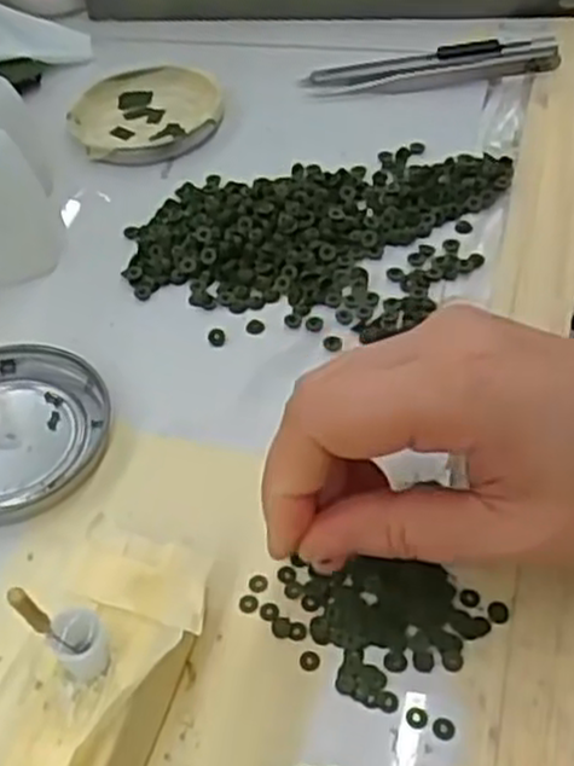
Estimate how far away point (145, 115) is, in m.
0.475
